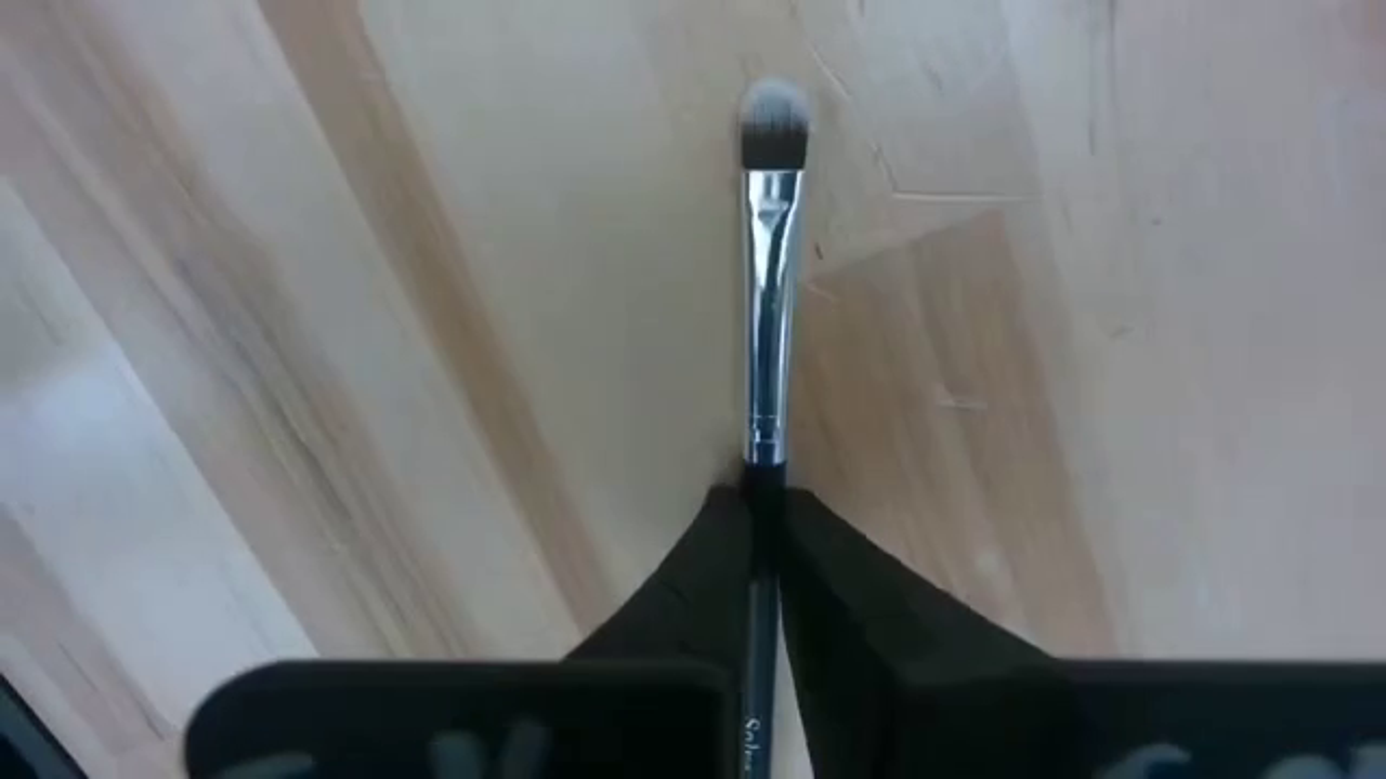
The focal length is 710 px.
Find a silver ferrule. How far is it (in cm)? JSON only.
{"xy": [767, 185], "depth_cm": 7.3}
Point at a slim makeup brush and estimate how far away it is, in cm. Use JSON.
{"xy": [776, 117], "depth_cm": 7.1}
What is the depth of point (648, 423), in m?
0.081
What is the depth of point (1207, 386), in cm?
8.2
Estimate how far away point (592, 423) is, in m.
0.081
